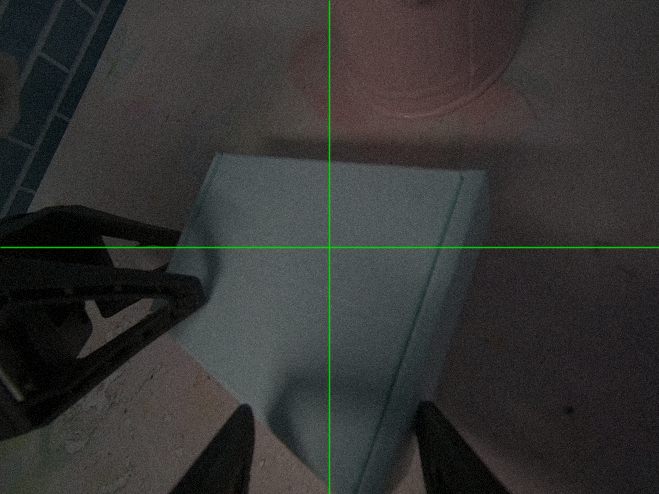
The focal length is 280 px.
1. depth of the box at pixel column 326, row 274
0.109 m
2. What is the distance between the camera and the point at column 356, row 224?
0.111 m
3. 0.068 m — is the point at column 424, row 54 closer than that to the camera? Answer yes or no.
No
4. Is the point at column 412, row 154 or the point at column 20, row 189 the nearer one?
The point at column 412, row 154
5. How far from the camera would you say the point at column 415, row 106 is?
0.157 m
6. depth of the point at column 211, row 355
0.126 m
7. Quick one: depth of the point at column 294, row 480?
0.147 m
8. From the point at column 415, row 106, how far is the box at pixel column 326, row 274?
0.108 m
